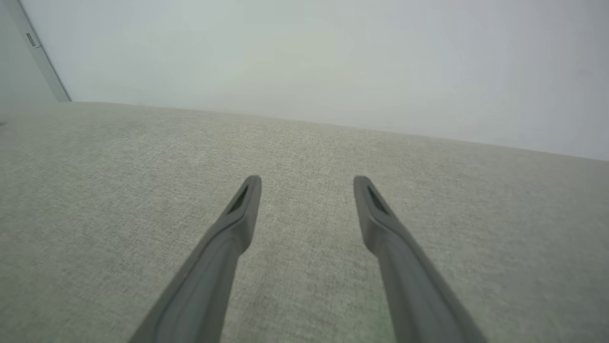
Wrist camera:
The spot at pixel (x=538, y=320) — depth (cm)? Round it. The camera is 10 cm from the spot at pixel (x=538, y=320).
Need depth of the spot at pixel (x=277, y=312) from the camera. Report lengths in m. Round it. It's about 0.11 m away.
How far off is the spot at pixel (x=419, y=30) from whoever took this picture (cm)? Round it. 36 cm from the camera.
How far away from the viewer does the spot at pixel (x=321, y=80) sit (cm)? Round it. 44 cm, roughly.
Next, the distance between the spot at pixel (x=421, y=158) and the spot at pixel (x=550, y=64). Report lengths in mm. Around 317 mm.
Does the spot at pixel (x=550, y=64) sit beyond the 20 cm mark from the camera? yep
